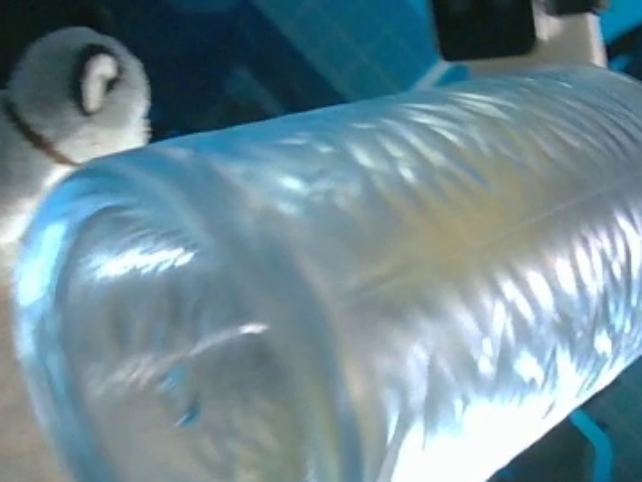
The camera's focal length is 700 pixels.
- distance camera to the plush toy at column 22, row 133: 60 centimeters
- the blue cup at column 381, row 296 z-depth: 9 centimeters
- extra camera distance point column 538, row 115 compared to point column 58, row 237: 3 centimeters
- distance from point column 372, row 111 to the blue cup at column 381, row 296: 4 centimeters
